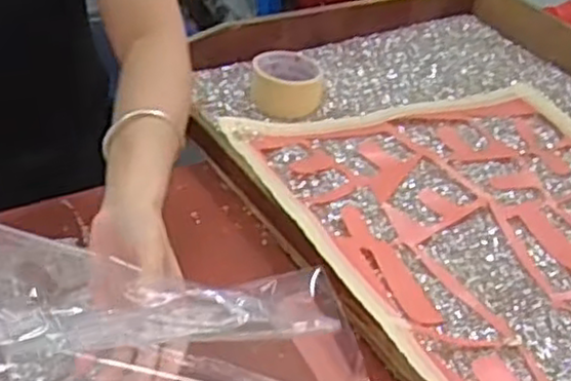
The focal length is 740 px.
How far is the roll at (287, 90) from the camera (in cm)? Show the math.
Endpoints: (250, 86), (325, 86)
Real size: about 9.8 cm
Size in pixels = 325 - 250 = 75 px
Distance from the camera = focal length * real size / size in pixels = 740 * 9.8 / 75 = 96.7 cm
